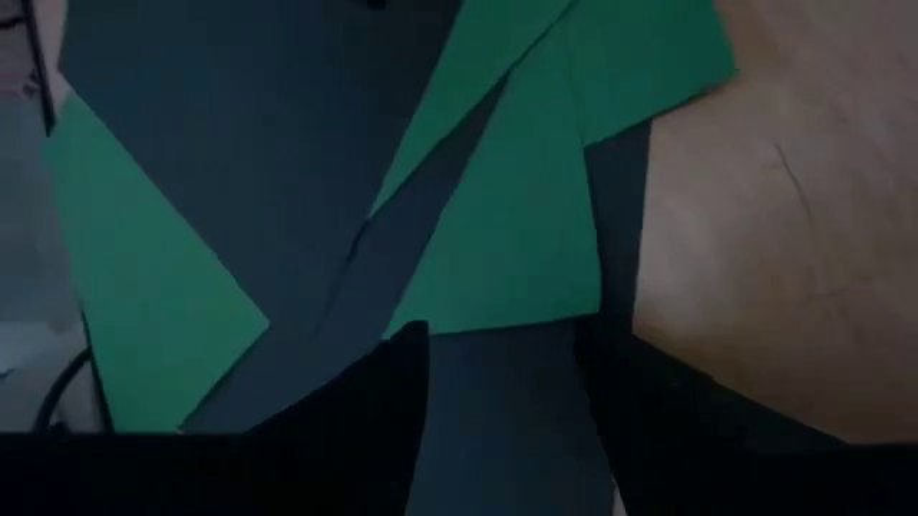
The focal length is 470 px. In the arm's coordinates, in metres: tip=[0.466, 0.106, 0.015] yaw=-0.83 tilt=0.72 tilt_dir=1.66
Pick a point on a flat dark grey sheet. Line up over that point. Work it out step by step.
Flat dark grey sheet: at (501, 429)
Going straight down, the gripper lands at: (529, 333)
Gap right in the image ≈ -0.009 m
Gap up in the image ≈ -0.026 m
Image right, in the arm's axes = (cos(yaw), sin(yaw)) = (cos(-0.83), sin(-0.83)) = (0.675, -0.738)
Image up, in the arm's axes = (-sin(yaw), cos(yaw)) = (0.738, 0.675)
Move = gap right * image right + gap up * image up = -0.009 * (0.675, -0.738) + (-0.026) * (0.738, 0.675) = (-0.025, -0.011) m
Target = tip + move = (0.466, 0.106) + (-0.025, -0.011) = (0.441, 0.095) m
Length of the move = sqrt((-0.025)^2 + (-0.011)^2) = 0.027 m
Lined up already (within 0.02 m)? 0.027 >= 0.02, so no
